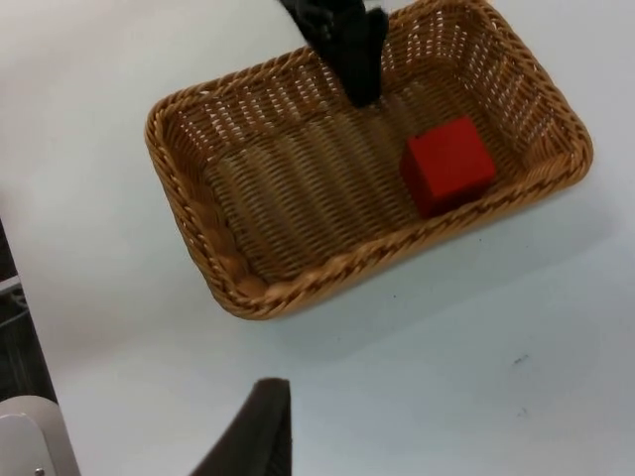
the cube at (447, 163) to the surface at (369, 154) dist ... 3.3 in
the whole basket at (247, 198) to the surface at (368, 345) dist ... 5.9 in
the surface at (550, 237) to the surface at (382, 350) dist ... 6.4 in
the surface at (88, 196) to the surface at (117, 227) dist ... 1.5 in
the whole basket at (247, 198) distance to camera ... 19.1 in
